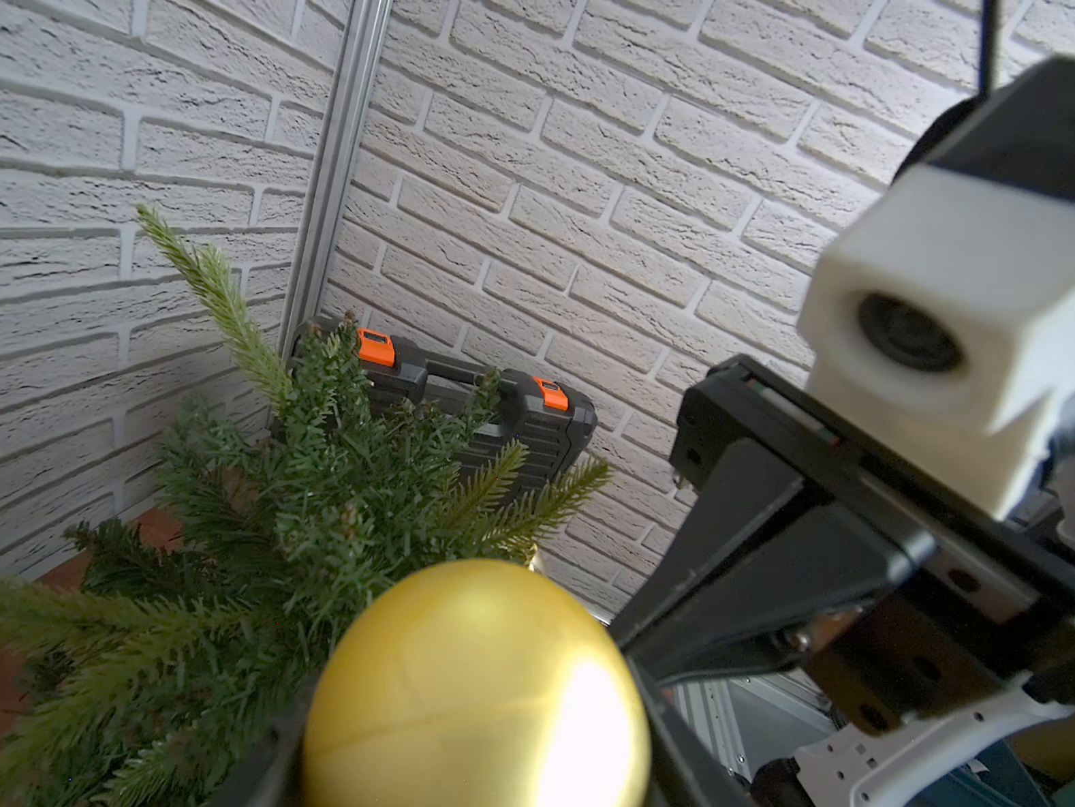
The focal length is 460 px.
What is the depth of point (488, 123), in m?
0.59
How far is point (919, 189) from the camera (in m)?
0.08
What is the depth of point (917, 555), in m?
0.12
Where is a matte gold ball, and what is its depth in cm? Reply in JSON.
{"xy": [479, 711], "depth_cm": 7.0}
